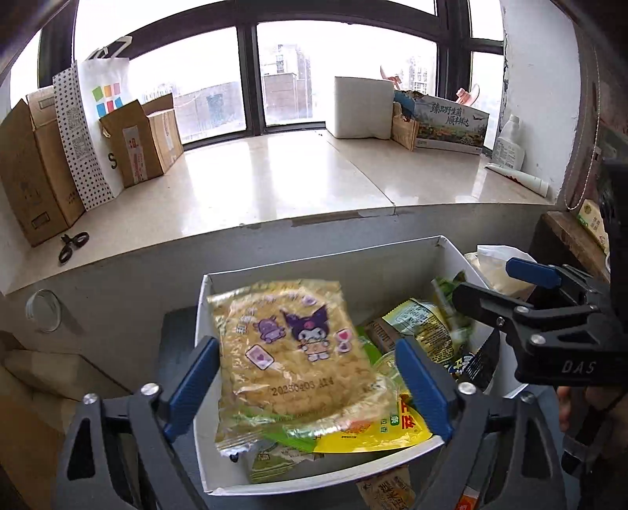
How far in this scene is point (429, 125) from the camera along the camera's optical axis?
49.7 centimetres

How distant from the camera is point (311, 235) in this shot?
0.31 metres

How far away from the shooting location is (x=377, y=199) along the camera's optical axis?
1.048 ft

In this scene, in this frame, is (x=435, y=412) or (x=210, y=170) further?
(x=210, y=170)

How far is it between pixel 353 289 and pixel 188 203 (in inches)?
11.27

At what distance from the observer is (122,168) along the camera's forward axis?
1.412 ft

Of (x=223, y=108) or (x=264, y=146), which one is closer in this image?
(x=264, y=146)

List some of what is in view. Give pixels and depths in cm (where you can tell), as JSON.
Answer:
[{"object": "white tube", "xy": [517, 177]}, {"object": "big window", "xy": [251, 74]}, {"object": "shopping bag", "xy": [92, 129]}, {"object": "stone sill", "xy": [274, 184], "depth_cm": 36.8}, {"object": "white plastic bottle", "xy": [510, 142]}]

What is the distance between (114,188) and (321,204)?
518mm

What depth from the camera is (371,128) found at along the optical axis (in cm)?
55.8

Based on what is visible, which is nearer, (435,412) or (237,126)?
(435,412)

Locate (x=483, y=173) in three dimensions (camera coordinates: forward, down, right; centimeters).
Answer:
(44.0, -23.9, 42.5)

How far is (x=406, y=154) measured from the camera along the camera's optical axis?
485 millimetres

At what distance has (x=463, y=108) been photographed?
45.7 centimetres

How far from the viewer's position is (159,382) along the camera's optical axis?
264mm

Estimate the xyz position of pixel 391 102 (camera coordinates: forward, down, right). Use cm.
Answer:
(50.1, -45.4, 21.8)

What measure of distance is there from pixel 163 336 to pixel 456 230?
1.679ft

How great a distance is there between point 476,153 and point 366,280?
0.67 m
